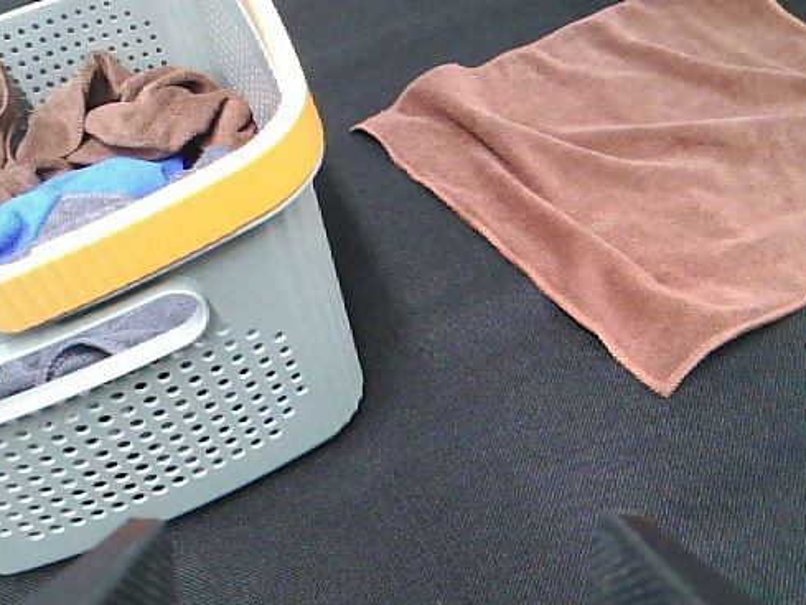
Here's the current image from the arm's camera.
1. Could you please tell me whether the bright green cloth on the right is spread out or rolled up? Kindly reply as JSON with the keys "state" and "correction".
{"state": "spread out", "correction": "The cloth on the right is reddish-brown, not bright green."}
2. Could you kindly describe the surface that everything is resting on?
A black, fabric-like surface
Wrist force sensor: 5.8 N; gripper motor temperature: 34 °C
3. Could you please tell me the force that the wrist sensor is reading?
The wrist force sensor is reading 5.8 N.
4. To grab the grey basket seen at column 150, row 414, do I steer left or right?
left
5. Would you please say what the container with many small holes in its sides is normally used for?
Holding laundry or household items
